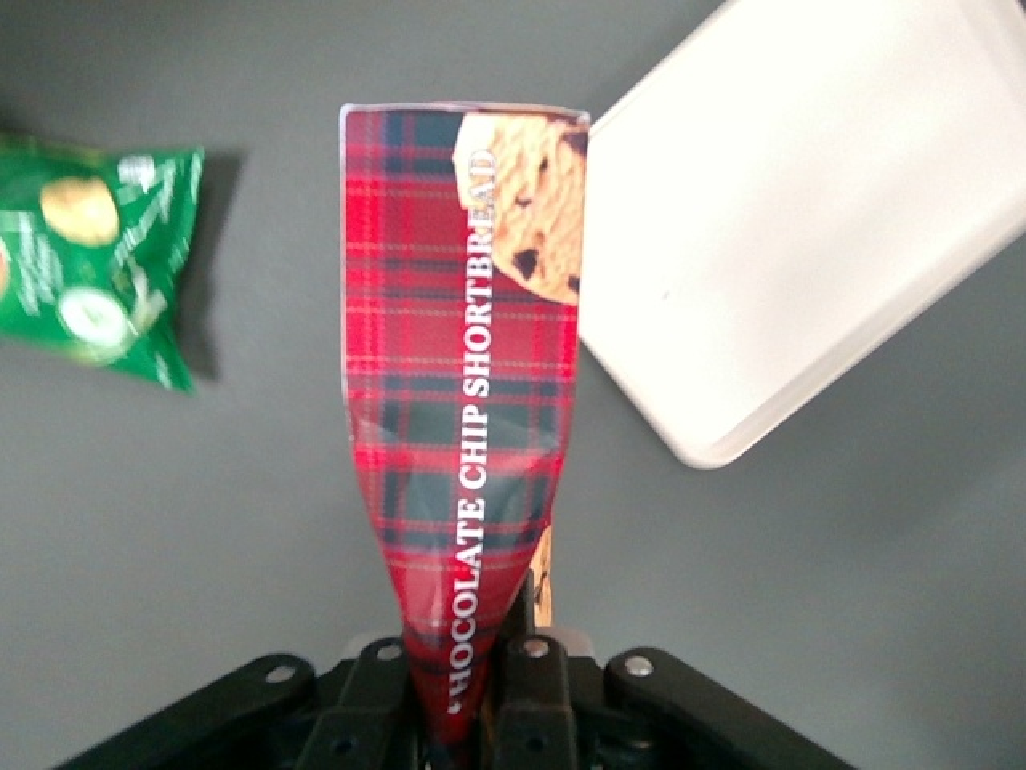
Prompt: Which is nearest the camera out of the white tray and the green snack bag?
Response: the green snack bag

